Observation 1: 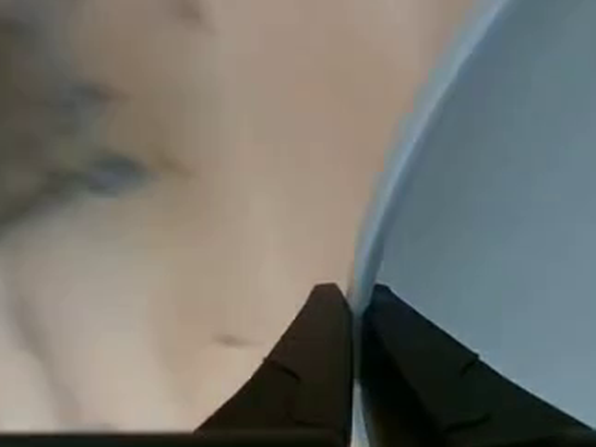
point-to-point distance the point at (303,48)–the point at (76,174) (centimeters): 14
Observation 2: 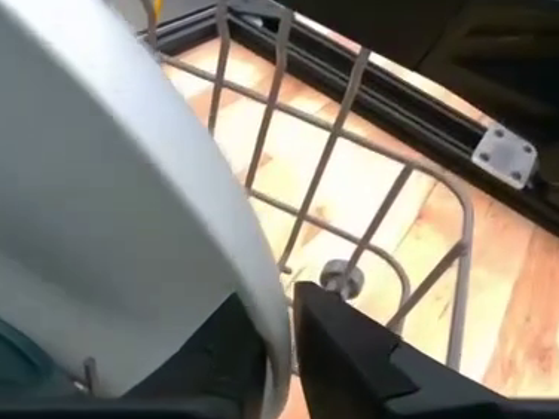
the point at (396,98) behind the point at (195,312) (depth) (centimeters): 38
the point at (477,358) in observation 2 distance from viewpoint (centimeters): 33
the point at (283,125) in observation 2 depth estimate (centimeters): 44
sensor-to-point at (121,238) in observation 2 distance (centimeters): 12
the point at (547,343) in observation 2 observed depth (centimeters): 36
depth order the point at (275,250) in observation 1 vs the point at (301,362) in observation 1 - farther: point at (275,250) in observation 1
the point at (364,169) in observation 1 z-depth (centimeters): 25
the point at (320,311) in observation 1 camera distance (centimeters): 9
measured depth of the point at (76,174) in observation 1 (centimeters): 30
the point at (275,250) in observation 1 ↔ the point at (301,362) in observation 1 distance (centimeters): 20
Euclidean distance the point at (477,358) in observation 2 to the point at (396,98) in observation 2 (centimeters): 27
